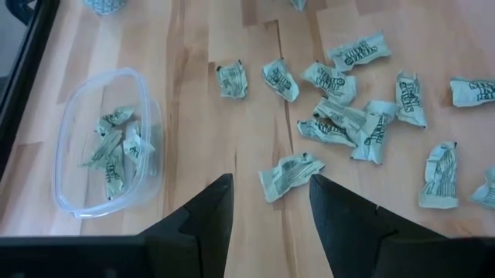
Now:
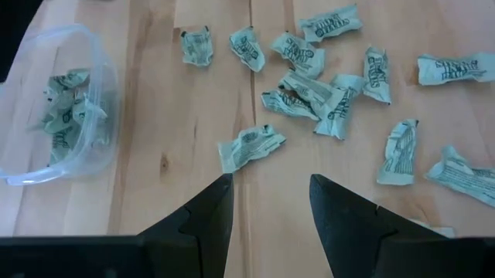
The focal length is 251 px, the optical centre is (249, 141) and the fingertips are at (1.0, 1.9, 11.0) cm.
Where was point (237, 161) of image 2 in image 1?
[278, 188]
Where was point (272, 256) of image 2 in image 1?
out of view
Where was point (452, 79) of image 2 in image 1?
[489, 100]
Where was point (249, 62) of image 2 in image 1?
[283, 92]
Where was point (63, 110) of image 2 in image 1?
[112, 145]
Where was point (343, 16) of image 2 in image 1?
[370, 44]
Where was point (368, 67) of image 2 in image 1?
[400, 92]
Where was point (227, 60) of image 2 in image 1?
[262, 91]
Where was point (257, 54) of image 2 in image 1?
[290, 84]
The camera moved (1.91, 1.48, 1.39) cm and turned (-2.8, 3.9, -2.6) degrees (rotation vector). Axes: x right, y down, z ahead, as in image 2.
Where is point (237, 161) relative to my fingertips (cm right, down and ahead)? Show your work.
Match in image 1: (278, 188)
Lens distortion: small
Without the rotation = (278, 188) rotated by (2.8, -3.9, 2.6) degrees = (259, 176)
Shift in x = 259 − 237 = 22 px
Pixels from centre = 259 − 249 = 10 px
Depth = (focal length × move right − pixels from centre × move ahead) ÷ shift = (251 × 1.91 − 10 × 1.39) ÷ 22 = (479.41 − 13.9) ÷ 22 = 465.51 ÷ 22 = 21.2 cm
Right of the camera = (x − centre x) × depth ÷ focal length = (237 − 249) × 21.2 ÷ 251 = -1.0 cm
Down from the camera = (y − centre y) × depth ÷ focal length = (161 − 141) × 21.2 ÷ 251 = 1.7 cm
Offset = (right, down, depth) − fingertips = (-1.0, 1.7, 21.2) − (1.0, 1.9, 11.0) = (-2.0, -0.2, 10.2) cm
Would closing now pinch that exact spot? no
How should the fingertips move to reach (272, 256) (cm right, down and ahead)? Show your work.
Match in image 1: out of view, so can't triangulate
Estimated depth ≈ 18.6 cm
Right of the camera = (x − centre x) × depth ÷ focal length = (272 − 249) × 18.6 ÷ 251 = 1.7 cm
Down from the camera = (y − centre y) × depth ÷ focal length = (256 − 141) × 18.6 ÷ 251 = 8.5 cm
Offset = (right, down, depth) − fingertips = (1.7, 8.5, 18.6) − (1.0, 1.9, 11.0) = (0.7, 6.6, 7.6) cm
Would closing now pinch that exact spot? no
